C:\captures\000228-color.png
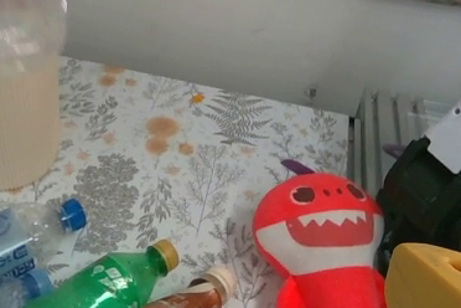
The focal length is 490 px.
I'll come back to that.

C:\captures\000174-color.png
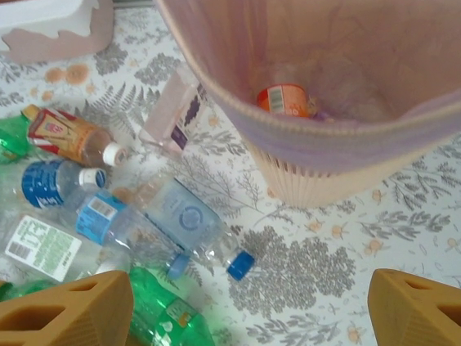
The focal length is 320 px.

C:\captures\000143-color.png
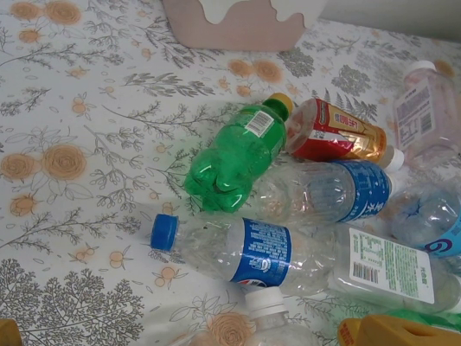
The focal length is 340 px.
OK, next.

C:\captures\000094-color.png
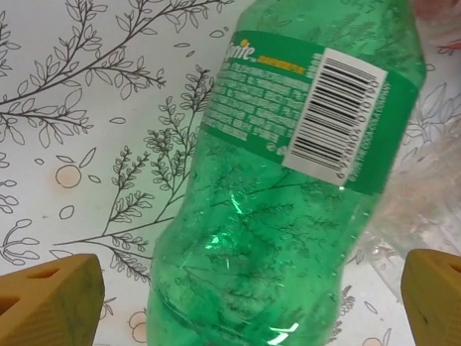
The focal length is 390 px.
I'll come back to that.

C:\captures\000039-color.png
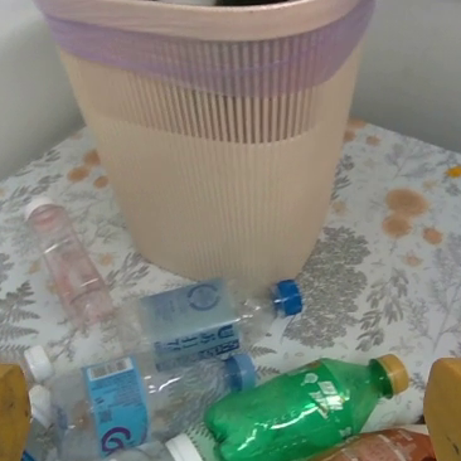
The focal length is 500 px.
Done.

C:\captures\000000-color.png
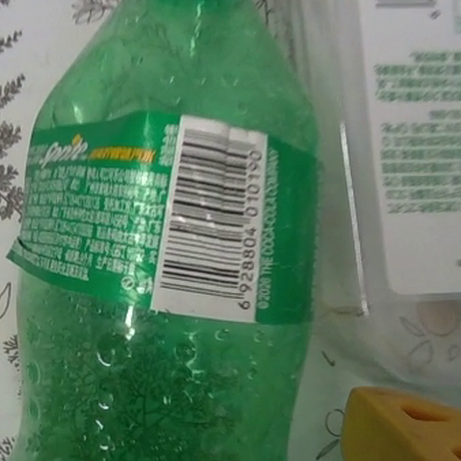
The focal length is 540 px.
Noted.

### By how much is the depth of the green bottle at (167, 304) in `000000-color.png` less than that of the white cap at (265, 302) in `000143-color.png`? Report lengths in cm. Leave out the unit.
19.0

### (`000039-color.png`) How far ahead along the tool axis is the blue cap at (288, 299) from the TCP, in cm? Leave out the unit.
29.4

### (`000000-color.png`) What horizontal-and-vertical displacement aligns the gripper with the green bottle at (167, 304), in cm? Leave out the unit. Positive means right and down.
[0.1, -2.4]

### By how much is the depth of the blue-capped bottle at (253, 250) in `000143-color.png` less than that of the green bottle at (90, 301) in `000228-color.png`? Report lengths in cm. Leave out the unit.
13.1

